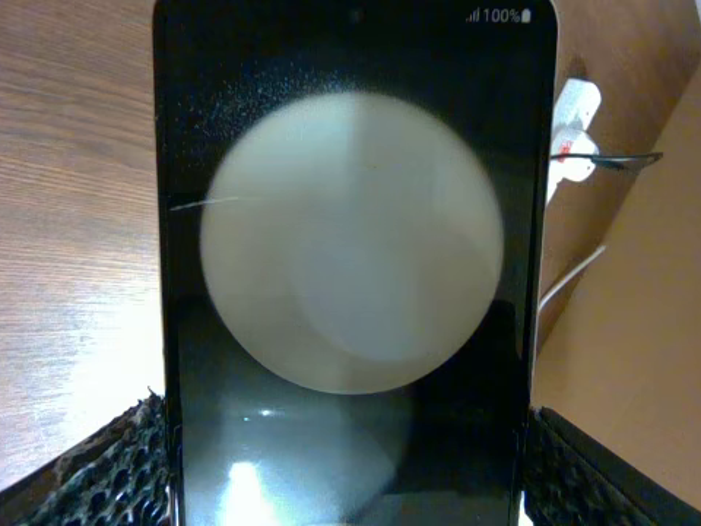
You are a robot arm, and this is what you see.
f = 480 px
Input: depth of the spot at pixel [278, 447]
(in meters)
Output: 0.097 metres
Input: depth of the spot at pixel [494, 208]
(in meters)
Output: 0.089 metres
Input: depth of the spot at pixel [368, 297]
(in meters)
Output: 0.091 metres
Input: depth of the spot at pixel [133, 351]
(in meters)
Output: 0.324 metres
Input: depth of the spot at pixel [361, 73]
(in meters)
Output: 0.085 metres
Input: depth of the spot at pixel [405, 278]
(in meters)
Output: 0.091 metres
